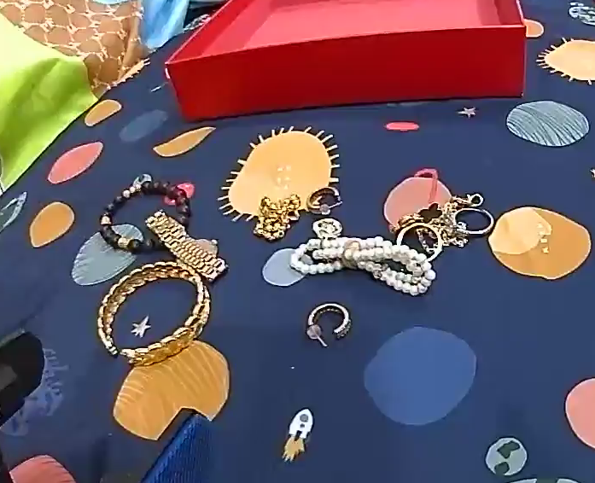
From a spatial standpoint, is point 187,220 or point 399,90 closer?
point 187,220

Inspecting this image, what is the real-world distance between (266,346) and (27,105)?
356mm

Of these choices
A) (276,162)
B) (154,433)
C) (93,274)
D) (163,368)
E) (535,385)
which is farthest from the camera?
(276,162)

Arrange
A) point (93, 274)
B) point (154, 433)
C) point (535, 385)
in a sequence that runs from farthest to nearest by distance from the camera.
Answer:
point (93, 274) → point (154, 433) → point (535, 385)

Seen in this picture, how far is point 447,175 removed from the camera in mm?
269

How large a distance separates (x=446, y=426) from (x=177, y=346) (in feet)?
0.40

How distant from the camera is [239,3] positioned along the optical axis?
456 mm

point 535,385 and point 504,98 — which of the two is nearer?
point 535,385

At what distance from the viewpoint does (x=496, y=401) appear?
0.17 meters

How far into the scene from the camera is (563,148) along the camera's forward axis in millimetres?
265

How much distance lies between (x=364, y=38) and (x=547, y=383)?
0.23 m

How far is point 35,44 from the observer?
17.75 inches

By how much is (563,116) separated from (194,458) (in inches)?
11.21

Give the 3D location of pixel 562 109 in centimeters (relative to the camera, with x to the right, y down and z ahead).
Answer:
(16.0, -8.5, 29.1)

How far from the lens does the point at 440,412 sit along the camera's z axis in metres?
0.18

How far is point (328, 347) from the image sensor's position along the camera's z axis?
0.694 feet

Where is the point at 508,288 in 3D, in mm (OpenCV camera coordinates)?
(88, 20, 209)

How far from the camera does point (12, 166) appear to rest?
42.3cm

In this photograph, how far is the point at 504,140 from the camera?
0.28 m

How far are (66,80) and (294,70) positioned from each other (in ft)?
0.86

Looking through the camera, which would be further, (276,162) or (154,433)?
(276,162)

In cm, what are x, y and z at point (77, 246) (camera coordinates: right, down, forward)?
(-13.8, 0.1, 30.9)

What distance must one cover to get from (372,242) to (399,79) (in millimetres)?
142
